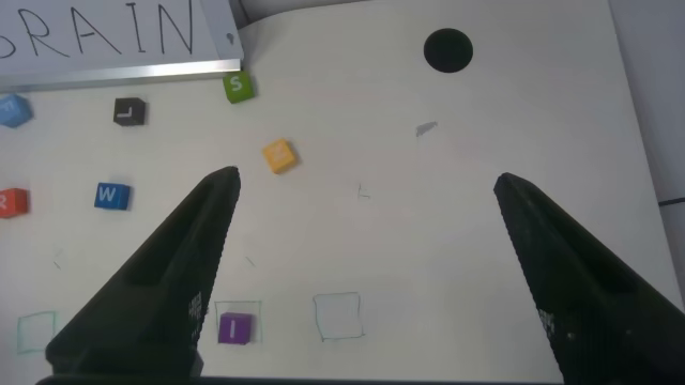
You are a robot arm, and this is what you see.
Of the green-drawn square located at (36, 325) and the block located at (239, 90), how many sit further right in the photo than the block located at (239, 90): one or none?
none

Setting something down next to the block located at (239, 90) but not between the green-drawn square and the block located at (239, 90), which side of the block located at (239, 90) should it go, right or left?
right

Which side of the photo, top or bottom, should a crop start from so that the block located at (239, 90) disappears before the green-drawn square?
top

